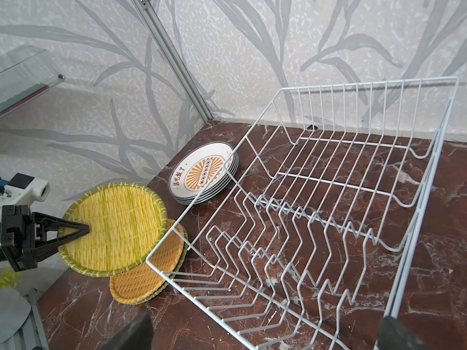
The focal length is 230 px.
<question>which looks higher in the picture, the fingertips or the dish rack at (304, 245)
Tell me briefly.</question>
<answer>The dish rack at (304, 245) is higher in the picture.</answer>
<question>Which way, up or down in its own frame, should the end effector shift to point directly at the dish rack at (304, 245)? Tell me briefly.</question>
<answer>Shift down.</answer>
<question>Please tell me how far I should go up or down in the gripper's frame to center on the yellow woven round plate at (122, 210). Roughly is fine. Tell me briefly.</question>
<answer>Go 14 cm down.</answer>
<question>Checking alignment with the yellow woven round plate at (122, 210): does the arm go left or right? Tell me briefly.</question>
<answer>Confirmed: left.</answer>
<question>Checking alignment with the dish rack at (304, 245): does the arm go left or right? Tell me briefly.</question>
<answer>Confirmed: right.</answer>
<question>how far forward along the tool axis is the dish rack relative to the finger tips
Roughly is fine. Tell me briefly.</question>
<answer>About 26 cm along the axis.</answer>
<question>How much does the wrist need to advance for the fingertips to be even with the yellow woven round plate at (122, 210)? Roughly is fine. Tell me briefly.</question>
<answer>The yellow woven round plate at (122, 210): 32 cm.</answer>
